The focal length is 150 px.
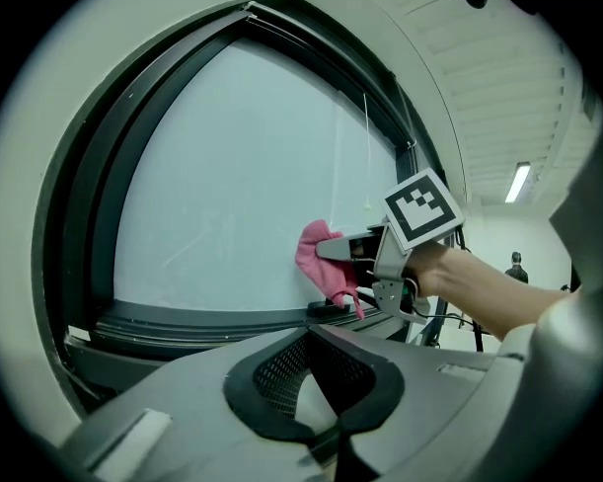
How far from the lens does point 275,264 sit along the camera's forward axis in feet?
0.914

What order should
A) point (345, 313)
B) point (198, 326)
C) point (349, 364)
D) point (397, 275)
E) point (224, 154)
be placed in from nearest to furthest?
point (349, 364)
point (397, 275)
point (198, 326)
point (224, 154)
point (345, 313)

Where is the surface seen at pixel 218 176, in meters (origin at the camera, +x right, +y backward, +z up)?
(-0.140, -0.224, 0.111)

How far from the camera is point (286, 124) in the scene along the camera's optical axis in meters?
0.294

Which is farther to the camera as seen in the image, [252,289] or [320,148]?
[320,148]

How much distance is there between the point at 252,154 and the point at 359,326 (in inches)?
16.80

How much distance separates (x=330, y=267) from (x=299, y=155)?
255mm

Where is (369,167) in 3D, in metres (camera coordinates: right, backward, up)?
(0.236, -0.466, 0.258)

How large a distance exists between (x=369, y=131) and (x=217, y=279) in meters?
0.693

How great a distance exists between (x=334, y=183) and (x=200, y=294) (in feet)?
1.242

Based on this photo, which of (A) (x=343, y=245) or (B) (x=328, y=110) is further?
(B) (x=328, y=110)

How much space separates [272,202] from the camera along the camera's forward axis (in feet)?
0.912

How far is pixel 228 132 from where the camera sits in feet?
0.749

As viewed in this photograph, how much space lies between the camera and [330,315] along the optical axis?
0.923 ft

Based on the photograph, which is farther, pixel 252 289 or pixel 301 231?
pixel 301 231

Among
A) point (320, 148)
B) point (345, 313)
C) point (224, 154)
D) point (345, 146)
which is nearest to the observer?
point (224, 154)

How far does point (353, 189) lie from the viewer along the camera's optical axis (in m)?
0.412

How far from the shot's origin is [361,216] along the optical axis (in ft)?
1.405

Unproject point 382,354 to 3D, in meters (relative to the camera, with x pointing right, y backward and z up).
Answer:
(0.042, -0.060, -0.058)

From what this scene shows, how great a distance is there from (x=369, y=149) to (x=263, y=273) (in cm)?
55.0

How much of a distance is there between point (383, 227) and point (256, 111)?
1.109 ft

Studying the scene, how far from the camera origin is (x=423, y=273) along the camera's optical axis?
0.135 m

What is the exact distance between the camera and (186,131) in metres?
0.187
